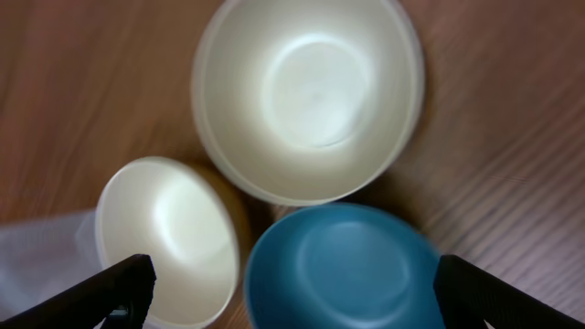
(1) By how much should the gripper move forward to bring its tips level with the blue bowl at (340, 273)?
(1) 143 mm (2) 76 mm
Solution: (1) 143 mm
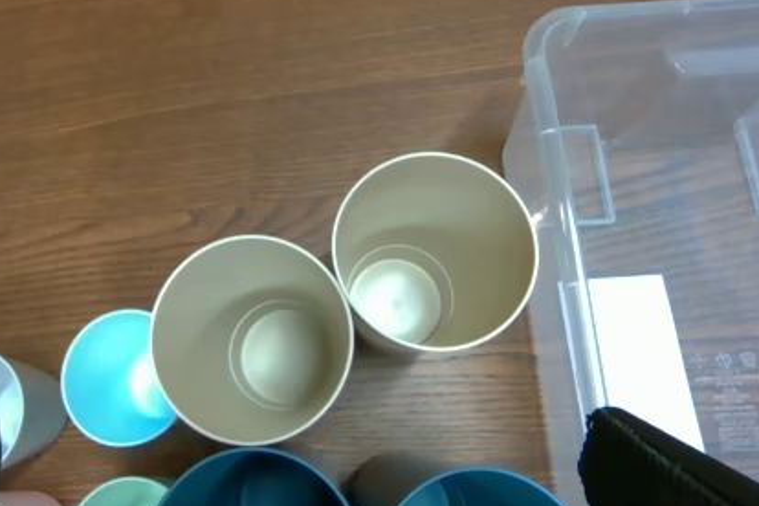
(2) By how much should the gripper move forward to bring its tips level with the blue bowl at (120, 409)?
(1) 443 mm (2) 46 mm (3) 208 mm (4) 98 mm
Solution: (3) 208 mm
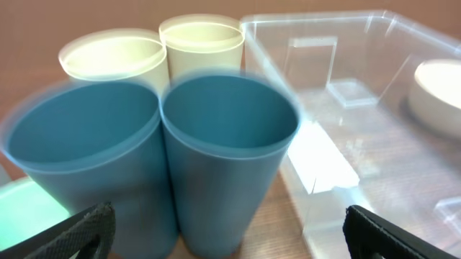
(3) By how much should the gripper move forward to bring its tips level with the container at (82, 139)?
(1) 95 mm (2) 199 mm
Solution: (1) 95 mm
